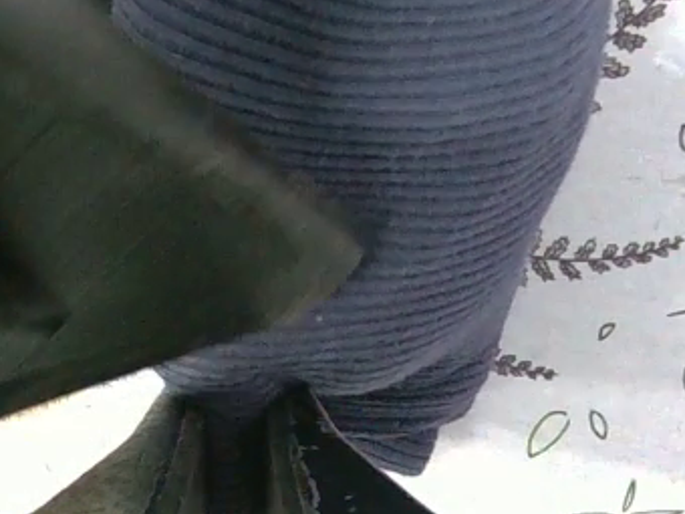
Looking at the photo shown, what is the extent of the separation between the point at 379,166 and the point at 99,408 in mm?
97

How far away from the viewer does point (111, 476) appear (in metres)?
0.091

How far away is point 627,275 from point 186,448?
0.073 metres

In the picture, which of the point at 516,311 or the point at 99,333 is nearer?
the point at 99,333

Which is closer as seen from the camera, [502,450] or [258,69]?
[258,69]

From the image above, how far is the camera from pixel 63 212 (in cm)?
6.4

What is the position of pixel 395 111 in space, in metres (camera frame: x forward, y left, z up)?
(0.104, -0.006, 0.017)

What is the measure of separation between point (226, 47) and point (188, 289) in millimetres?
33

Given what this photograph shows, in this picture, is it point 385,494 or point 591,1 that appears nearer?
point 385,494

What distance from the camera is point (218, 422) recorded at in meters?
0.125

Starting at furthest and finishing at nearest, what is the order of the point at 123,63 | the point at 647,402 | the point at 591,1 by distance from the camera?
1. the point at 647,402
2. the point at 591,1
3. the point at 123,63

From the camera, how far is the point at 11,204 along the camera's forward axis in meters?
0.060

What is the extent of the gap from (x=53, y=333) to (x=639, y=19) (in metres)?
0.095

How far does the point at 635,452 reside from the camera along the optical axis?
0.145 metres

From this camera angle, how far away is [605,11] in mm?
124

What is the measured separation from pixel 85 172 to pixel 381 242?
0.055 m

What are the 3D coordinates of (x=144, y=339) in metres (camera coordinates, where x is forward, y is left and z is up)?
(0.083, 0.019, -0.008)

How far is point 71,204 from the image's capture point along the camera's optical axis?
0.063 metres

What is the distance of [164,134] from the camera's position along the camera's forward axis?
0.063 meters

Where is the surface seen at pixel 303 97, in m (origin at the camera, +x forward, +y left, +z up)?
(0.102, 0.005, 0.018)

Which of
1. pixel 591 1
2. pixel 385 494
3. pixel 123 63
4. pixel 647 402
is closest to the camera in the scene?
pixel 123 63

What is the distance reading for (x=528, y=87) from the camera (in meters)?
0.110

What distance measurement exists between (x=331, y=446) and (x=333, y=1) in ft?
0.166
